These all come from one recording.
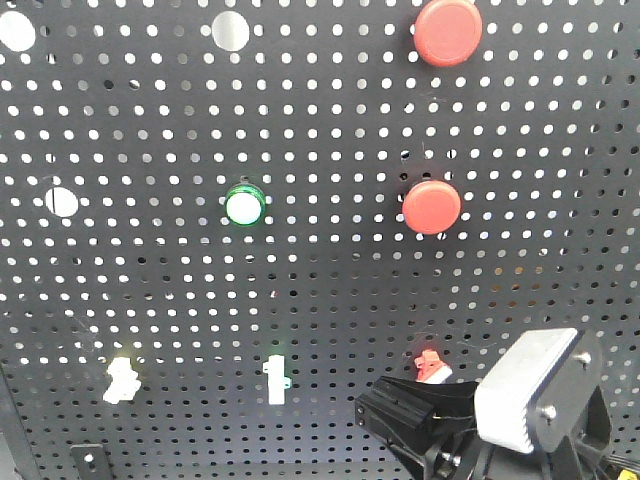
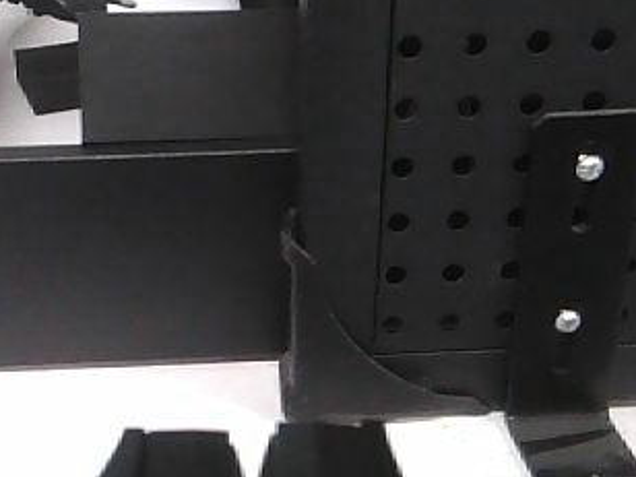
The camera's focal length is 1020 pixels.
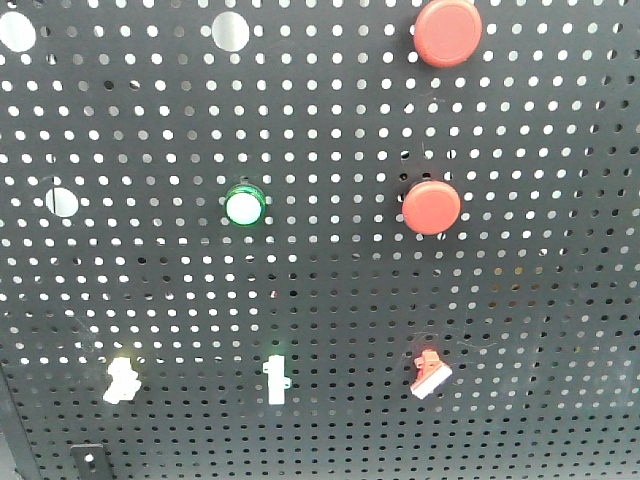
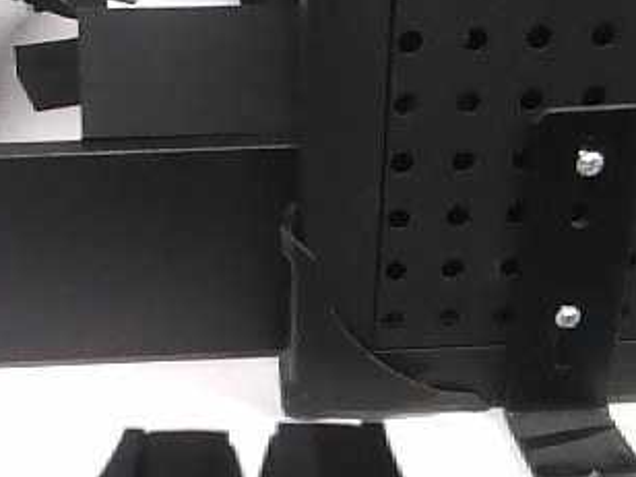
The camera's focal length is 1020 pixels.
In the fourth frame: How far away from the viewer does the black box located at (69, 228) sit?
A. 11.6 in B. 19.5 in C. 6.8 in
A. 11.6 in
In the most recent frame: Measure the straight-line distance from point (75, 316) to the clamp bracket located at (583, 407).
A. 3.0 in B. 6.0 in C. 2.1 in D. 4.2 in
B. 6.0 in
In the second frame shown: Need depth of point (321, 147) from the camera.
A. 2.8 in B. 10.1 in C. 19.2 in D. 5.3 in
B. 10.1 in
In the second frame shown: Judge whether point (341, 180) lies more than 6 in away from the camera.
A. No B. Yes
B. Yes
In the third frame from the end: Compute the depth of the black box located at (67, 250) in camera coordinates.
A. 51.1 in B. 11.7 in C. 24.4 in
B. 11.7 in
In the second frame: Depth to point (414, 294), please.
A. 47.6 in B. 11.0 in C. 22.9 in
B. 11.0 in
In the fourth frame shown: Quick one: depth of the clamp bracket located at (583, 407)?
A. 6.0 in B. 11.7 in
B. 11.7 in
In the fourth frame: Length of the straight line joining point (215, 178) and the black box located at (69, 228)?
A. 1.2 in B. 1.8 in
B. 1.8 in
